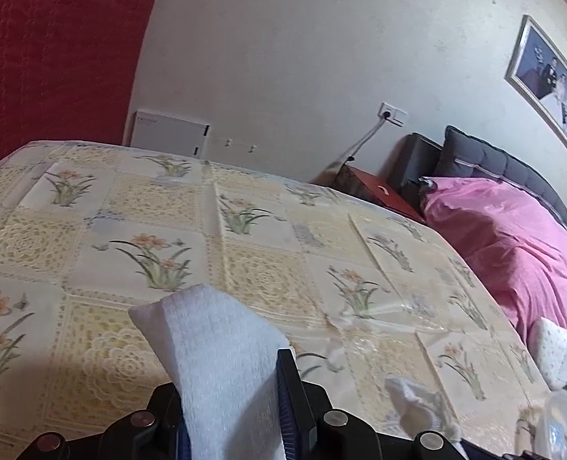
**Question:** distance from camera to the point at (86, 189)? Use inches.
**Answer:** 11.2 in.

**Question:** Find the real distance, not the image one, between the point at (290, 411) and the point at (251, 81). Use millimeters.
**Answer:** 1671 mm.

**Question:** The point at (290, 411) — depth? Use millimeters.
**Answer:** 76 mm.

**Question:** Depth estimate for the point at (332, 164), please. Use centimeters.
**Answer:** 179.5 cm.

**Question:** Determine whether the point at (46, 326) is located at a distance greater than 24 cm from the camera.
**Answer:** No.

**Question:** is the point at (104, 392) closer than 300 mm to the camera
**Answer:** Yes.

